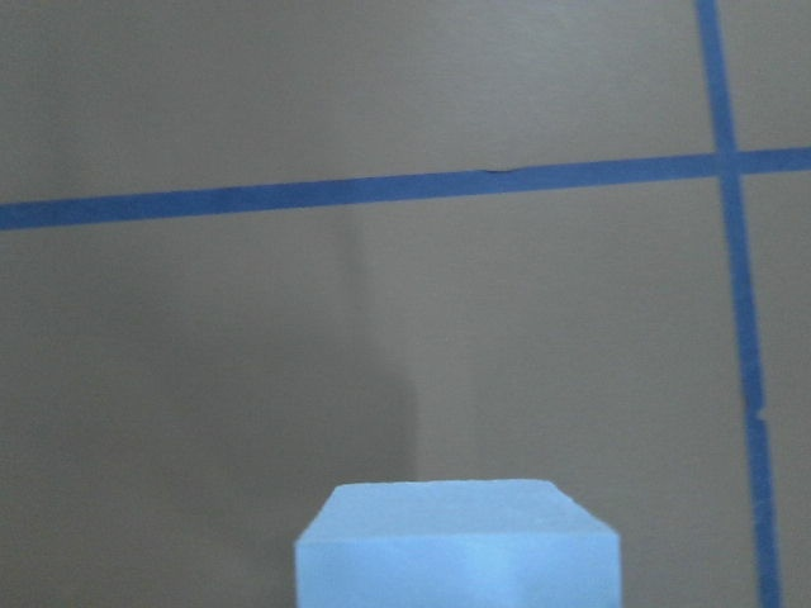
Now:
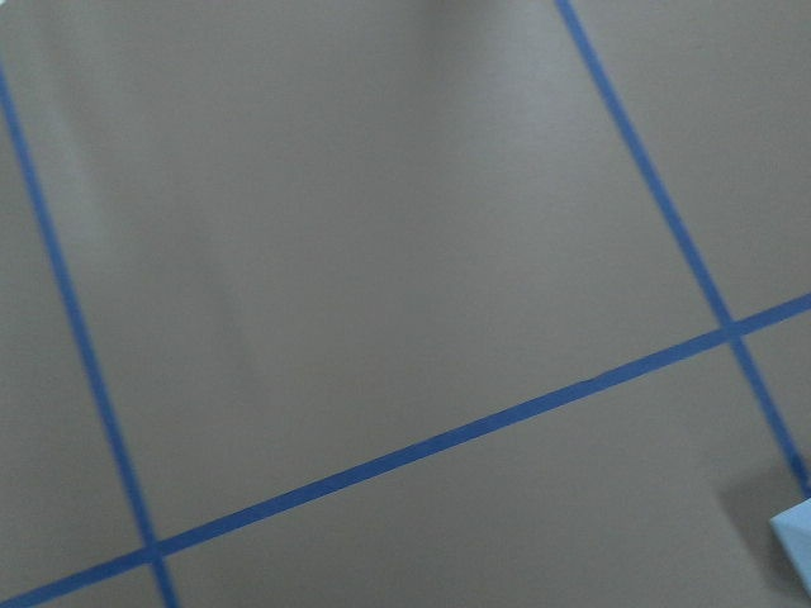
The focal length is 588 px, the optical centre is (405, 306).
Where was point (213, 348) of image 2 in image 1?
out of view
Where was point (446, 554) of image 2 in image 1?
[136, 387]
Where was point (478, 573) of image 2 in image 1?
[180, 430]
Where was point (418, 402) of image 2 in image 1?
[165, 134]
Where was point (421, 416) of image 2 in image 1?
[162, 157]
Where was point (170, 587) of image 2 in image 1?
out of view
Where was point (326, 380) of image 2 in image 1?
[20, 57]
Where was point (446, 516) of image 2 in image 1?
[155, 327]
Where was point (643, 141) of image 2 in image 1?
out of view
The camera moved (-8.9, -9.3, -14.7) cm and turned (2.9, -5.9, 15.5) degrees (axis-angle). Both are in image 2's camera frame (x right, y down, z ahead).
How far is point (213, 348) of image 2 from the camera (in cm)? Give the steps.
Match in image 1: out of view, so can't triangulate
Depth by eye ≈ 39.5 cm
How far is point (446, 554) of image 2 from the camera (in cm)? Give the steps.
Match in image 1: (136, 387)
Lens distortion: small
Without the rotation = (136, 387) rotated by (-2.9, 5.9, -15.5) degrees = (237, 473)
Disparity in x = 237 − 446 = -209 px
Pixels from centre = 237 − 405 = -168 px
Depth = (focal length × move right − pixels from centre × move ahead) / disparity = (588 × (-8.9) − (-168) × (-14.7)) / (-209) = (-5233.2 − 2469.6) / (-209) = -7702.8 / (-209) = 36.9 cm
